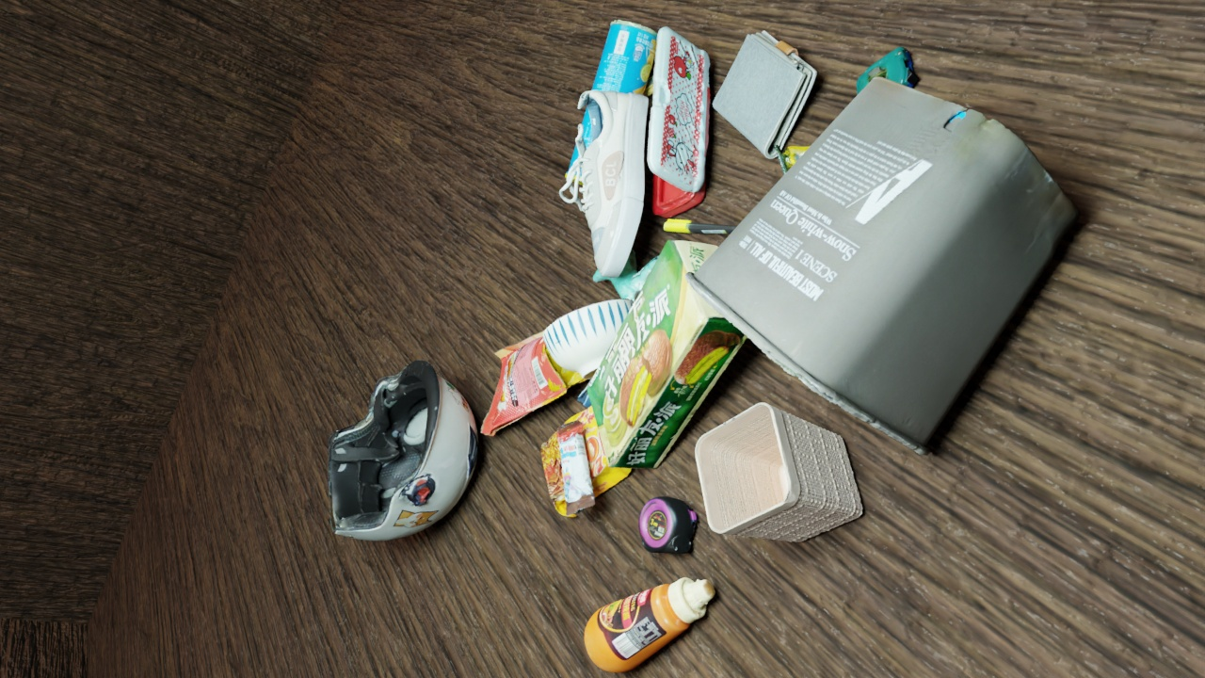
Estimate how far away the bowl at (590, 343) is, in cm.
101.1
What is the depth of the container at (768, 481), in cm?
74.1
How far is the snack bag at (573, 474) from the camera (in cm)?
97.9
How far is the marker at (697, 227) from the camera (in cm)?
98.9
